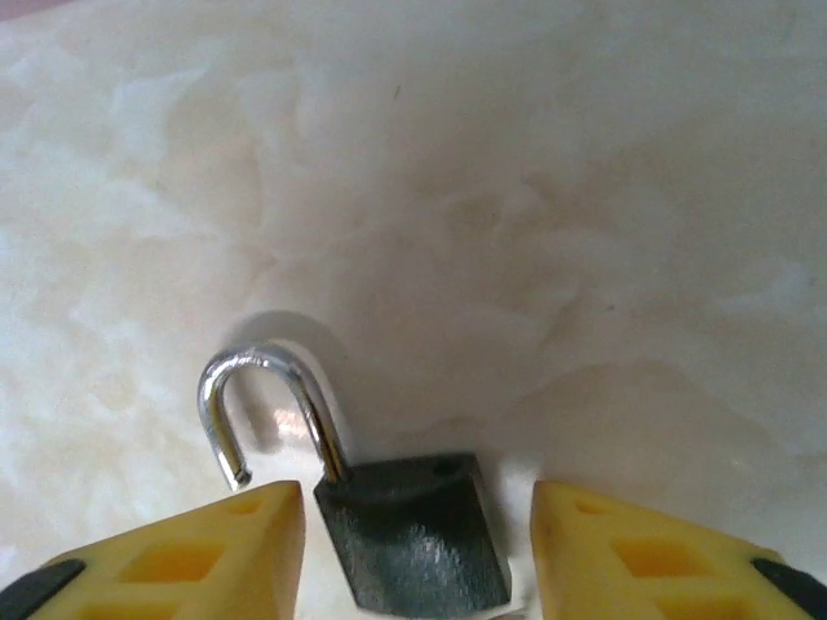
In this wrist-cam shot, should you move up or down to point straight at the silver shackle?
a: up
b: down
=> a
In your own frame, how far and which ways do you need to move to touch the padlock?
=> Left by 0.2 centimetres, down by 0.0 centimetres, back by 0.3 centimetres
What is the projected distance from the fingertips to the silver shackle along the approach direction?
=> 1.8 centimetres
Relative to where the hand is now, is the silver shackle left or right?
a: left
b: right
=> a
